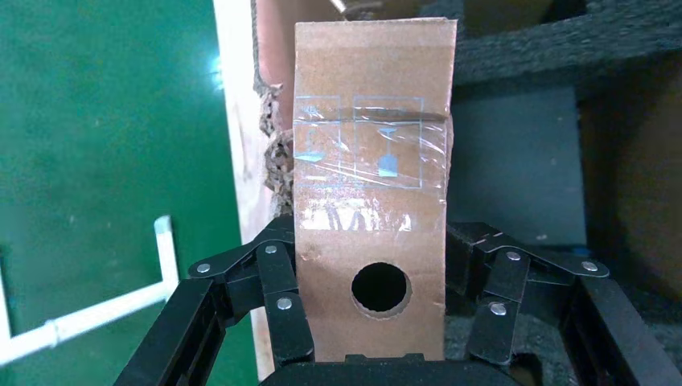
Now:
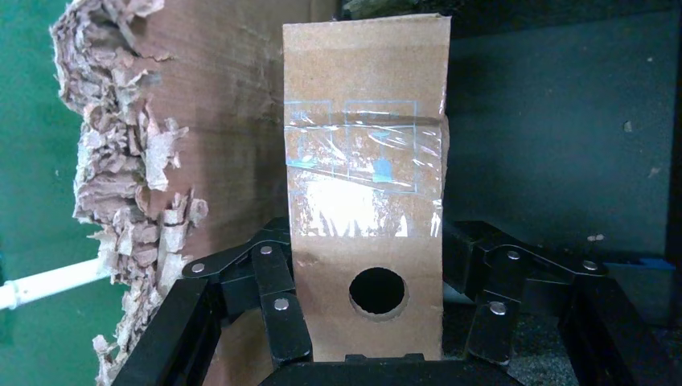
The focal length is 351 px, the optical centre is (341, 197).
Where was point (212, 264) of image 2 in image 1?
on the gripper
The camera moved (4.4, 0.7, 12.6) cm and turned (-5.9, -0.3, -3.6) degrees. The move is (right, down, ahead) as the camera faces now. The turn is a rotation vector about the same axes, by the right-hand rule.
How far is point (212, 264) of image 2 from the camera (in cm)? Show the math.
In image 1: it moves with the camera, so can't triangulate
Depth ≈ 11.6 cm
